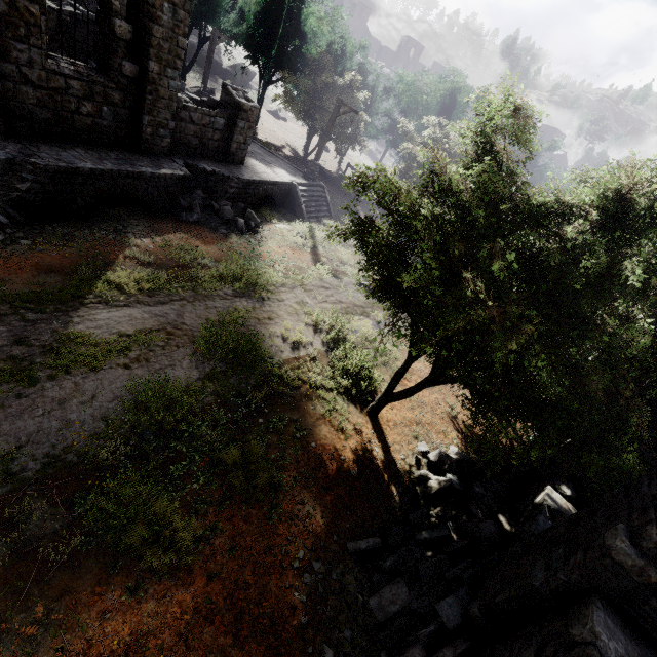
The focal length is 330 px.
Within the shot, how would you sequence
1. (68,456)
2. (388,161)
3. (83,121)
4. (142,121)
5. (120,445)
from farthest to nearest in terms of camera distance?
(388,161), (142,121), (83,121), (120,445), (68,456)

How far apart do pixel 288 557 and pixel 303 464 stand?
1.80m

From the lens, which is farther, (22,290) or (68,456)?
(22,290)

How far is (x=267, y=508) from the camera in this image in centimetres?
596

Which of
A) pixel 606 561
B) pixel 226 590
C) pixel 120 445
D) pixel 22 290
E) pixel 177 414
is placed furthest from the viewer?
pixel 22 290

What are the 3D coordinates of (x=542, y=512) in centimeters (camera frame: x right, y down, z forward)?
(454, 390, 696)

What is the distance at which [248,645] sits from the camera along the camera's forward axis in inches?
176

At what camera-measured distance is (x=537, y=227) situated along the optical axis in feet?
18.7

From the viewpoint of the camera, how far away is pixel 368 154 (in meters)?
57.8

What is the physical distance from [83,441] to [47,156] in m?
8.79

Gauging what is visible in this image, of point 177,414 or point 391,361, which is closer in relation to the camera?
point 177,414

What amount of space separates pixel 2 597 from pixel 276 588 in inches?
134

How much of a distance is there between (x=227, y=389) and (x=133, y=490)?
2.90m

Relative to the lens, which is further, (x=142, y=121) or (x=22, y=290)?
(x=142, y=121)

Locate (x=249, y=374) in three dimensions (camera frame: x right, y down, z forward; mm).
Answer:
(-1939, 1128, 8109)

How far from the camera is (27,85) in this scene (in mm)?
9047

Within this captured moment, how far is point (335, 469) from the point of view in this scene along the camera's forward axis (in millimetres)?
7352

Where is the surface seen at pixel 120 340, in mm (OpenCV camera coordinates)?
(-4583, 260, 7242)

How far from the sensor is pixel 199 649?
13.9 feet

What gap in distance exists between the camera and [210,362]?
7.95 m

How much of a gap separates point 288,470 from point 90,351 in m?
4.75

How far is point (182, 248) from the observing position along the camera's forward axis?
11516mm

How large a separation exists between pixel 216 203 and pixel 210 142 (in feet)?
10.7
